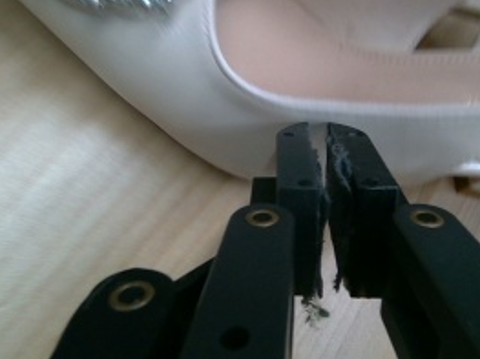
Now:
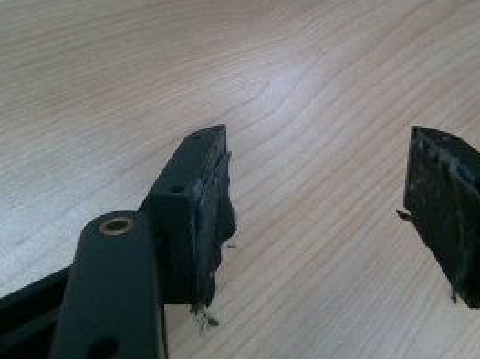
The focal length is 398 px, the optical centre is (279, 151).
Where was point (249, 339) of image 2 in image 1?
out of view
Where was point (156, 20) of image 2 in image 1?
out of view
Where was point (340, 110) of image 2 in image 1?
[90, 193]
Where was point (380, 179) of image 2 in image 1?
hidden
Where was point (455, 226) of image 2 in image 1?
on the gripper
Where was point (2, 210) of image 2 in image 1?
out of view
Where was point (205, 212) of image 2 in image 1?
on the gripper
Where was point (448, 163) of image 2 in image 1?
on the gripper
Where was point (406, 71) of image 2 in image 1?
hidden
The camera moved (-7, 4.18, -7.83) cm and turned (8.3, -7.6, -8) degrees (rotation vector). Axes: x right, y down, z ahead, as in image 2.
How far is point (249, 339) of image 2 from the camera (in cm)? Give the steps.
Same point in image 1: out of view, so can't triangulate
Depth by eye: about 13.7 cm
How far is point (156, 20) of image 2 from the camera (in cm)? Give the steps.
Same point in image 1: out of view, so can't triangulate
Depth by eye: about 17.2 cm
